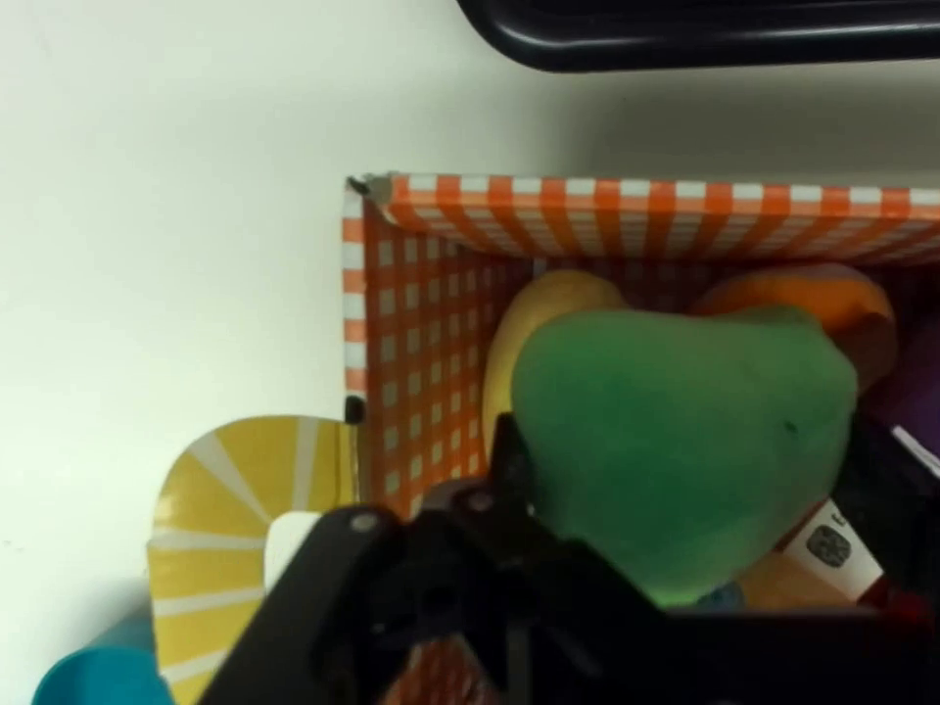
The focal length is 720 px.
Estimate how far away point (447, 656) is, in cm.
19.4
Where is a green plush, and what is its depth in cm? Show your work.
Pixel: (685, 412)
Opposite edges: (534, 460), (842, 453)
Size in the image = sqrt((842 - 534)^2 + (460 - 453)^2) = 308 px
Real size: about 6.5 cm
Distance = focal length * real size / size in the image = 720 * 6.5 / 308 = 15.2 cm
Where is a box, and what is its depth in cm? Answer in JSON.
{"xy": [516, 221], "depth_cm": 15.4}
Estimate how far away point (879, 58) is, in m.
0.193
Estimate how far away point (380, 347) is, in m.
0.159
